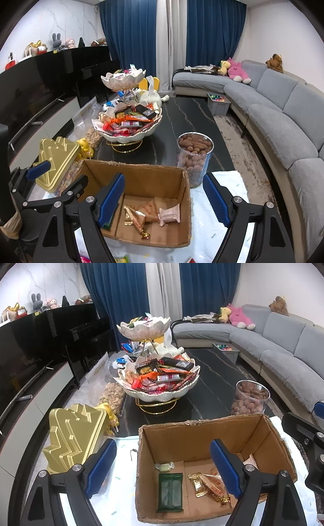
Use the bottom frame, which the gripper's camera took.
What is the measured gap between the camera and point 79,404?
28.3 cm

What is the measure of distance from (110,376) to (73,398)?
1180 mm

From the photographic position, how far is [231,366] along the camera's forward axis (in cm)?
67.9

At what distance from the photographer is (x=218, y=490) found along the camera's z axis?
0.658ft

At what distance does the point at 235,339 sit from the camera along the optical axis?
1392mm

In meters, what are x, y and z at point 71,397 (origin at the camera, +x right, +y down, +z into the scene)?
(-1.068, 0.017, 1.346)

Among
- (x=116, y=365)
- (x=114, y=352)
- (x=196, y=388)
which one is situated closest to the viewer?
(x=196, y=388)

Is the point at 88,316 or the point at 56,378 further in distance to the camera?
the point at 88,316

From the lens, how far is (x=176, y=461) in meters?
0.287

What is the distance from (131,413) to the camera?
46.1 cm

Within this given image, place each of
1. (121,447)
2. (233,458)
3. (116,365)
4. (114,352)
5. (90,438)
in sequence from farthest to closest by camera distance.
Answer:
(114,352)
(116,365)
(121,447)
(90,438)
(233,458)

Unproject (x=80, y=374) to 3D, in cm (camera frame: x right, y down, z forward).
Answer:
(-110.1, -28.3, 160.9)

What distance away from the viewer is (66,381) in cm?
124.5

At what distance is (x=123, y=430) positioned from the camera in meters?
0.404

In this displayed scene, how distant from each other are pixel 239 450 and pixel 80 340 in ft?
6.194

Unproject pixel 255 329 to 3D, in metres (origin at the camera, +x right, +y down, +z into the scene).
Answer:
(1.436, -1.049, 1.580)

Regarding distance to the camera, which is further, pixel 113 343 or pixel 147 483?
pixel 113 343

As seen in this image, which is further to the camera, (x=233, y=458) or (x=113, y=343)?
(x=113, y=343)

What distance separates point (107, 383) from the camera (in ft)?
1.459

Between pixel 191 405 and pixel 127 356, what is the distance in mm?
407

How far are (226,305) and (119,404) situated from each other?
8.640ft

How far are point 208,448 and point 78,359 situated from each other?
5.934ft

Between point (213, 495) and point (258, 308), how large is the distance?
8.381 ft
